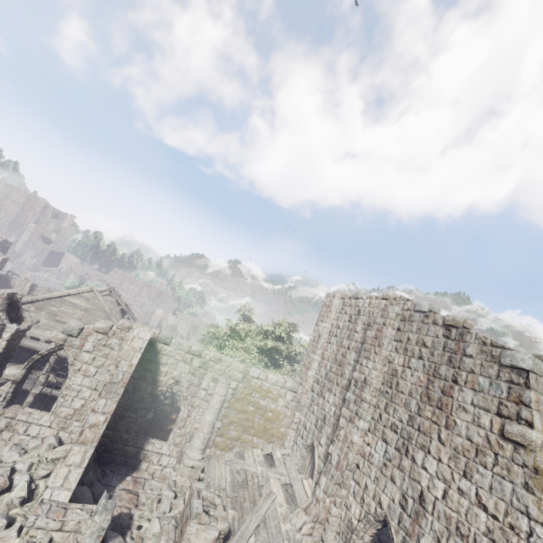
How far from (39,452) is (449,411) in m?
15.1

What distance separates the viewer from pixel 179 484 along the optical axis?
1261 centimetres

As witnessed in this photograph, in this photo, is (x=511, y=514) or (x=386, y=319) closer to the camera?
(x=511, y=514)

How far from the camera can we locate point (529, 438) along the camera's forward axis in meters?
6.77

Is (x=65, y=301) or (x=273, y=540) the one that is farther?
(x=65, y=301)

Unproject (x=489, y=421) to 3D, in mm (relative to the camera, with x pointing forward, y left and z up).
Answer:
(7668, -6170, -4229)

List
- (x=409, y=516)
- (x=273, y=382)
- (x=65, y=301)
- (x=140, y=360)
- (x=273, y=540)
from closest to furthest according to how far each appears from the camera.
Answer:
(x=409, y=516), (x=273, y=540), (x=140, y=360), (x=273, y=382), (x=65, y=301)

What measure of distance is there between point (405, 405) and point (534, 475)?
3849mm

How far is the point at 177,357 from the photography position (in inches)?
539

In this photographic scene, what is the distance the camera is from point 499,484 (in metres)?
6.94

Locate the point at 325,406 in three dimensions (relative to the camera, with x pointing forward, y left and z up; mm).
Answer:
(13992, -2777, -6974)

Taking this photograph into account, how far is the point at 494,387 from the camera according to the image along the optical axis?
7.93 meters

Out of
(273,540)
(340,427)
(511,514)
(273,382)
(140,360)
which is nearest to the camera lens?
(511,514)

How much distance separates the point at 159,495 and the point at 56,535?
4574 millimetres

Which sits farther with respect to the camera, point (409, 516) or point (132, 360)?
point (132, 360)

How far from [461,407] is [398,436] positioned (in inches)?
102

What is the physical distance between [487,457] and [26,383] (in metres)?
22.2

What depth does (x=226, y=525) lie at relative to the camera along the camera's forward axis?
898 cm

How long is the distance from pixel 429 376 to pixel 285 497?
820cm

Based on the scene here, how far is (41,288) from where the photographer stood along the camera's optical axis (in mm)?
32688

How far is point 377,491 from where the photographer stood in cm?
962

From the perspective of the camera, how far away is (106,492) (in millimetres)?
10375

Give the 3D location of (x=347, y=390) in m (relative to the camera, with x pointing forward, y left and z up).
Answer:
(13.03, -3.64, -5.72)
